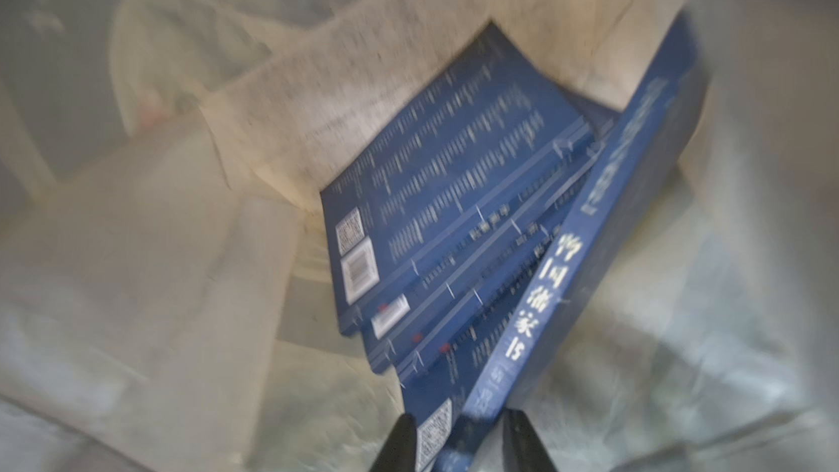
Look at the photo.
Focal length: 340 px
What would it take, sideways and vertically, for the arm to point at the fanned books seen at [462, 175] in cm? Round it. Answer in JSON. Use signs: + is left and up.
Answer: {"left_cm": 0, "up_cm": 3}
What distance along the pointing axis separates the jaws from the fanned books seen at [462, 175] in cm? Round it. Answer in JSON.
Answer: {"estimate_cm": 11}
